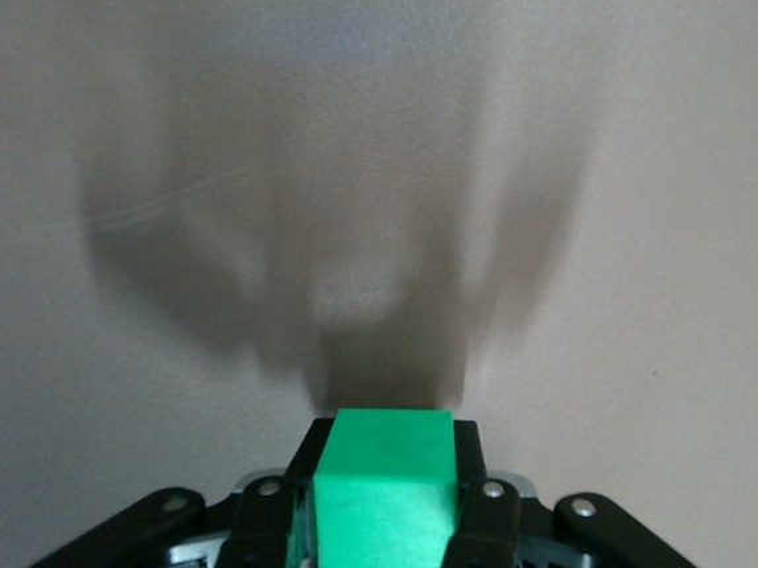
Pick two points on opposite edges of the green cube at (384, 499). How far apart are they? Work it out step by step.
Physical span ≈ 3.4 cm
Edges: (313, 499), (456, 499)
Span in the image = 456 − 313 = 143 px
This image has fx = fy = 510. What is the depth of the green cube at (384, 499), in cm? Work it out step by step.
Distance = focal length × physical span / span in the image = 510 × 3.4 / 143 = 12.1 cm
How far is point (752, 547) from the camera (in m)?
0.202
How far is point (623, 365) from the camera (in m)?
0.173
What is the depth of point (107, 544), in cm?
9.6
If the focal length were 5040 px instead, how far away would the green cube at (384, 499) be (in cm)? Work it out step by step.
Distance = focal length × physical span / span in the image = 5040 × 3.4 / 143 = 119.8 cm
